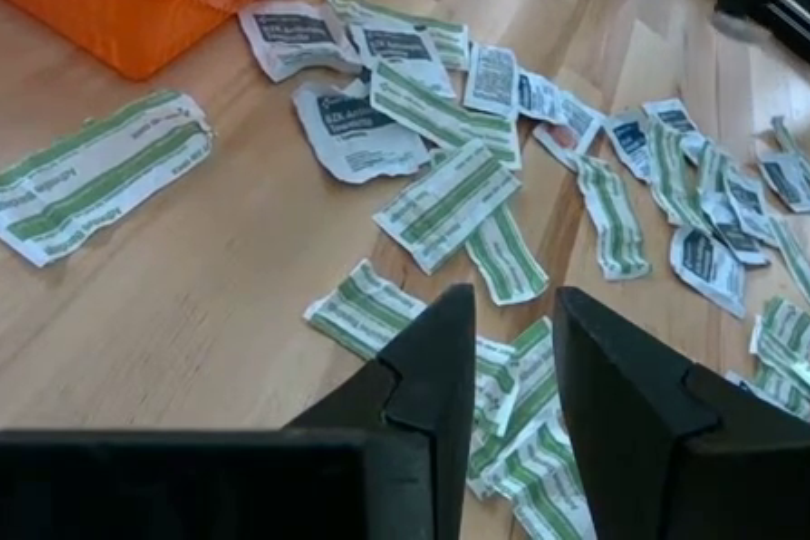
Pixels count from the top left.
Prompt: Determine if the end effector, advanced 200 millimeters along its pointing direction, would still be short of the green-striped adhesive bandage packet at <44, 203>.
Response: no

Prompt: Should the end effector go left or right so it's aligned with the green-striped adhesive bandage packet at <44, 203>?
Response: left

